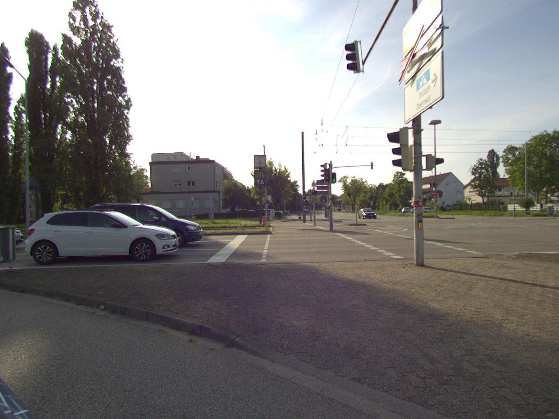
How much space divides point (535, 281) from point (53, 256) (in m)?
11.0

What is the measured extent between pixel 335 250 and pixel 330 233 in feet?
22.1

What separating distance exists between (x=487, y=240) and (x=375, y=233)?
17.5ft

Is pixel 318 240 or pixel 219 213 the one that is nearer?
pixel 318 240

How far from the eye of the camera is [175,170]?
234 ft

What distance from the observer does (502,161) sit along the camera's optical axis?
228 feet

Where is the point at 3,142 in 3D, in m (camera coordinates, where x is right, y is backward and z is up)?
(-40.59, -49.98, 9.49)

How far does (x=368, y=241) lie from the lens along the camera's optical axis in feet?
47.5

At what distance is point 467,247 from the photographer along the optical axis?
1183cm

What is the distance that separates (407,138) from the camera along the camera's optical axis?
8.06 meters

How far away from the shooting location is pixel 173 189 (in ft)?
234

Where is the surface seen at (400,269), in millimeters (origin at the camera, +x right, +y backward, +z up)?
(2672, -7771, -1291)

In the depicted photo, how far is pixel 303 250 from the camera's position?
11.9 m

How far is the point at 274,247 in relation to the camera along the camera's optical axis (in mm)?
12782

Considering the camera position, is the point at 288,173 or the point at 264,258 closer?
the point at 264,258

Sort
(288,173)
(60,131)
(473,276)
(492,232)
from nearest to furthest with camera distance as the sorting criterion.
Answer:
(473,276) < (492,232) < (60,131) < (288,173)

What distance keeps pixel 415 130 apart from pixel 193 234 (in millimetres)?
8238

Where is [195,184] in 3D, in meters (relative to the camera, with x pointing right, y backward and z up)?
(-17.28, -71.18, 5.06)

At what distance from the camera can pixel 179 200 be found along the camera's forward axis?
6998cm

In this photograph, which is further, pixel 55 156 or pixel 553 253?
pixel 55 156

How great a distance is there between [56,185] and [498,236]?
46.1 m

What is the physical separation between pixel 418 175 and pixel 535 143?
7170 centimetres

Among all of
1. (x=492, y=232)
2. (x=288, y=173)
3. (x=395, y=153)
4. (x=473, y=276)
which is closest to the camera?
(x=473, y=276)
